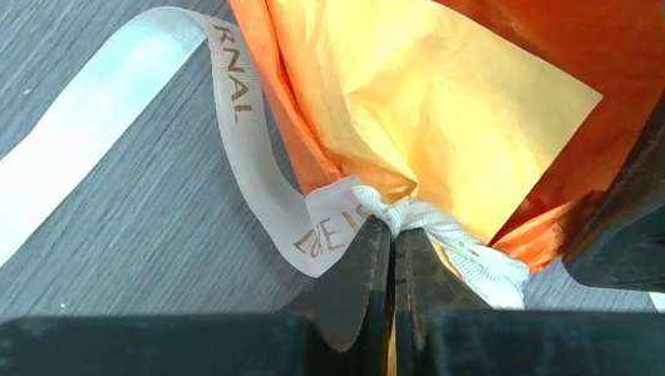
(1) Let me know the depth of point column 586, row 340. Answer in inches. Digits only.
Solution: 1.3
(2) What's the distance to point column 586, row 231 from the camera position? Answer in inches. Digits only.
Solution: 5.8
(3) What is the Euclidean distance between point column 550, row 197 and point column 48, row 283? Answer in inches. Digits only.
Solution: 6.9
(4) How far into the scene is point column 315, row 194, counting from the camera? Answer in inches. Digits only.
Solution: 6.1
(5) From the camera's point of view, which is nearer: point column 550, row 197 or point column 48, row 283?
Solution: point column 550, row 197
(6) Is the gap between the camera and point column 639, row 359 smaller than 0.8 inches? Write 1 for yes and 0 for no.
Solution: 0
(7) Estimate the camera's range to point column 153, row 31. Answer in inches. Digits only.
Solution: 8.2
